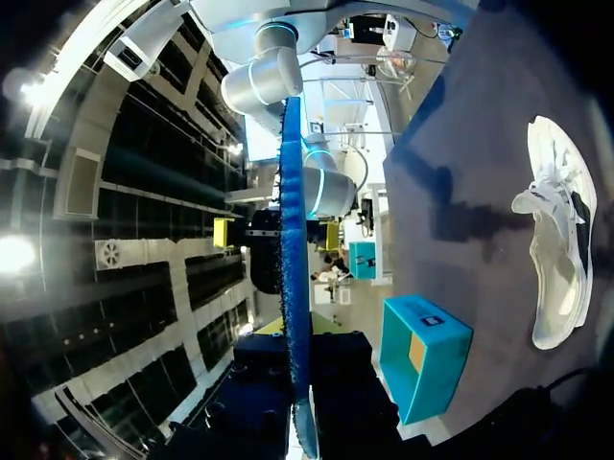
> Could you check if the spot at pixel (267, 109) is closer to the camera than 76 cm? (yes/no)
yes
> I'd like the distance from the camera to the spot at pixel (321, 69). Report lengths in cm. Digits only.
249.3
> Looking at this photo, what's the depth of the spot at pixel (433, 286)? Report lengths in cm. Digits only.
54.4
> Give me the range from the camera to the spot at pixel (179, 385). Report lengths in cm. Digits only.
379.9
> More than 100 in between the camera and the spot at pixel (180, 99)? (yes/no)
yes
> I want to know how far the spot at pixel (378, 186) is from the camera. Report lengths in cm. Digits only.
150.3
